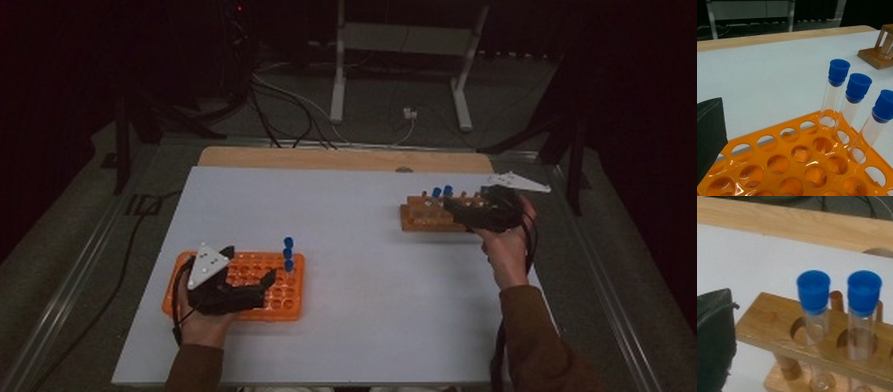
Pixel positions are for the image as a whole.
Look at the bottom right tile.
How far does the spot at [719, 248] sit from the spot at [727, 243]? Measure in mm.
Roughly 14 mm
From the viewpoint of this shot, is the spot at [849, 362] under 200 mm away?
Yes
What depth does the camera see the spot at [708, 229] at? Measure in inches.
Roughly 17.4 in
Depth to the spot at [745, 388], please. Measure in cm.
Roughly 25.5 cm
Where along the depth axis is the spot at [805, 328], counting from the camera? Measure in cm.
Roughly 16.7 cm
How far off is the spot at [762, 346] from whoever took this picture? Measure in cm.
Roughly 18.0 cm
